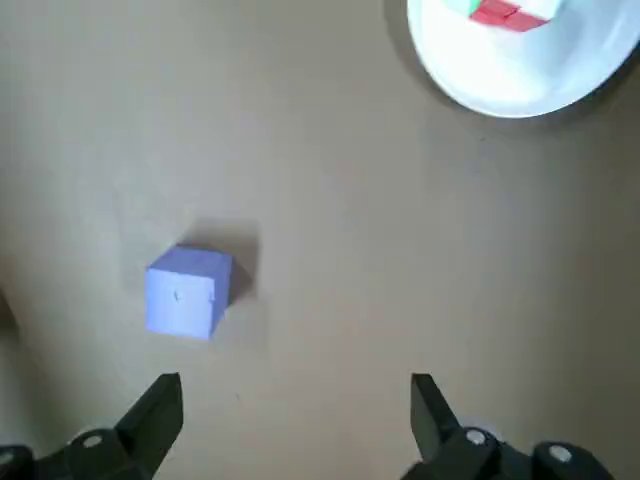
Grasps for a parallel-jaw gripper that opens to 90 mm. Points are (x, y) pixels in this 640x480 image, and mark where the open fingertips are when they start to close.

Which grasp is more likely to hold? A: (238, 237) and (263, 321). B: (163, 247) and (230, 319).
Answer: B

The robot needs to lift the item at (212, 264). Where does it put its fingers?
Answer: [[158, 251], [222, 325]]

